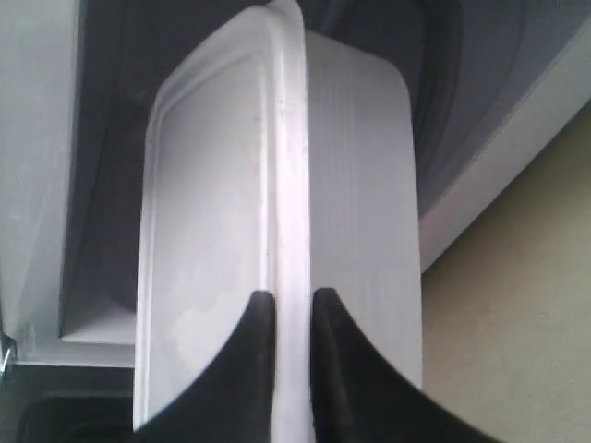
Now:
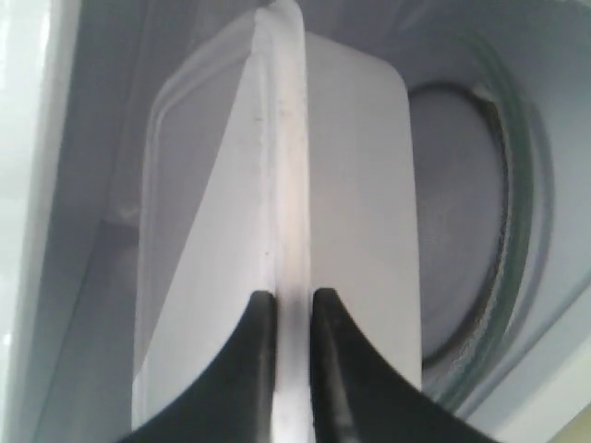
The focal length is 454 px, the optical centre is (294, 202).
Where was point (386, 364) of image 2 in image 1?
on the gripper
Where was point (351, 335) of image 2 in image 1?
on the gripper
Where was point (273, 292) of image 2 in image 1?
moved
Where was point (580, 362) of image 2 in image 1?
[457, 194]
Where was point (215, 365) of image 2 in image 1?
on the gripper
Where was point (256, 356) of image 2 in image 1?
on the gripper
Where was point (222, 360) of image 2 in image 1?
on the gripper
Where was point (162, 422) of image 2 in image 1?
on the gripper
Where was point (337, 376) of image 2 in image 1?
on the gripper
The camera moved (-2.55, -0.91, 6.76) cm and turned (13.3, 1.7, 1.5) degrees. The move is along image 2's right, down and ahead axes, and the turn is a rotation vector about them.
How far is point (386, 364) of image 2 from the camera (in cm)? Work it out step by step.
In image 1: it moves with the camera, so can't triangulate
Depth by eye ≈ 8.2 cm
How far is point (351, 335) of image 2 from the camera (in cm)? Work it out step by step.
In image 1: it moves with the camera, so can't triangulate
Depth by eye ≈ 9.2 cm
